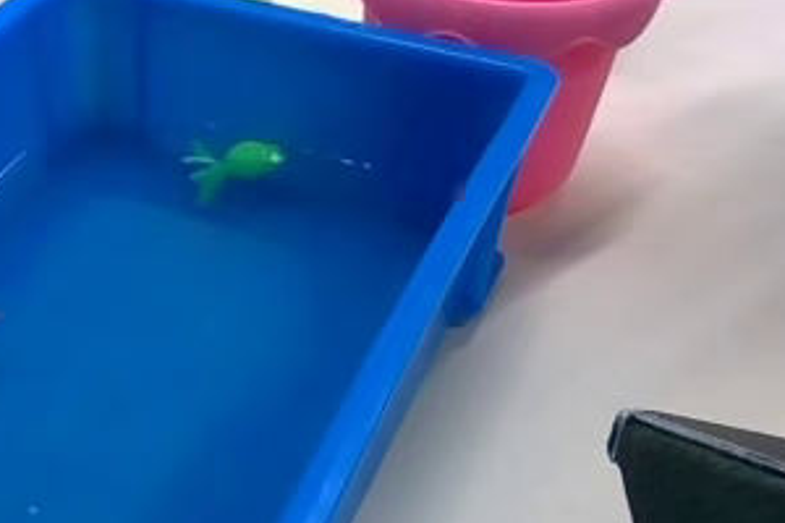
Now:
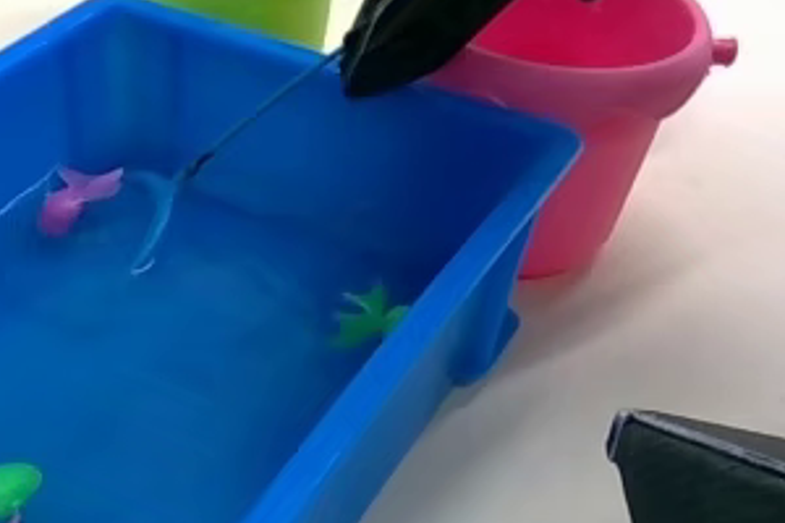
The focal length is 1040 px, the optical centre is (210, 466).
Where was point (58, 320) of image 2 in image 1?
[53, 297]
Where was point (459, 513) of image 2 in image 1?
[472, 449]
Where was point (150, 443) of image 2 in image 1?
[166, 409]
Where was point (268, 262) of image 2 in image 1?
[250, 222]
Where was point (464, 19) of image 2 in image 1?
moved
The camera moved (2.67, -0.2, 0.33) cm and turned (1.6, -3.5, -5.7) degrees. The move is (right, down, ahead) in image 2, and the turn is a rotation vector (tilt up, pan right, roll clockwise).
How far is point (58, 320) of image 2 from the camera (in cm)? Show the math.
In image 1: (53, 297)
Lens distortion: small
Without the rotation = (53, 297) rotated by (-1.6, 3.5, 5.7) degrees = (134, 316)
Parallax in x = 134 − 58 = 76 px
Pixels from centre = 134 − 210 = -76 px
Depth = (focal length × move right − pixels from centre × move ahead) / parallax = (1040 × 2.67 − (-76) × 0.33) / 76 = (2776.8 − (-25.08)) / 76 = 2801.88 / 76 = 36.9 cm
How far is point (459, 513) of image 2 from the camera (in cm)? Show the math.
In image 1: (472, 449)
Lens distortion: small
Without the rotation = (472, 449) rotated by (-1.6, 3.5, 5.7) degrees = (540, 508)
Parallax in x = 540 − 459 = 81 px
Pixels from centre = 540 − 210 = 330 px
Depth = (focal length × move right − pixels from centre × move ahead) / parallax = (1040 × 2.67 − 330 × 0.33) / 81 = (2776.8 − 108.9) / 81 = 2667.9 / 81 = 32.9 cm
